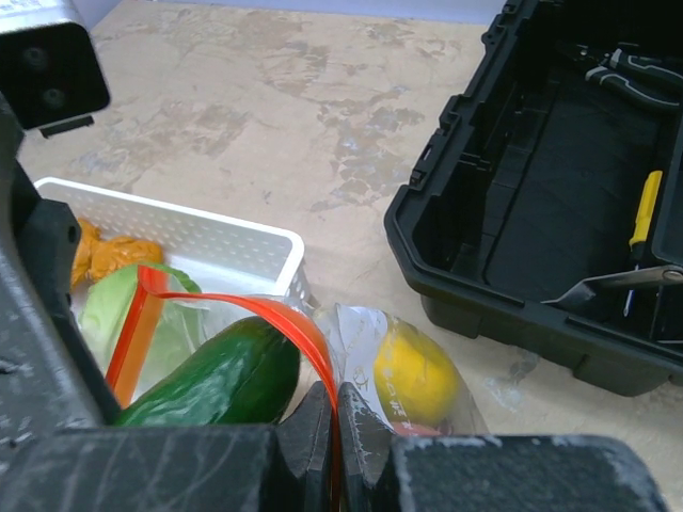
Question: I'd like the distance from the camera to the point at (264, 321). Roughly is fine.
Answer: roughly 14 cm

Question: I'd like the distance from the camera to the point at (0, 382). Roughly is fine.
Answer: roughly 11 cm

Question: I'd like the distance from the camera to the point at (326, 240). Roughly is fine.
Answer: roughly 45 cm

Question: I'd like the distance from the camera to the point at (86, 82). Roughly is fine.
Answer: roughly 19 cm

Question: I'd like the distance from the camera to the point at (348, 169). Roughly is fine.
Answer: roughly 50 cm

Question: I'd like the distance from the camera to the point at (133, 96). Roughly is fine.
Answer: roughly 64 cm

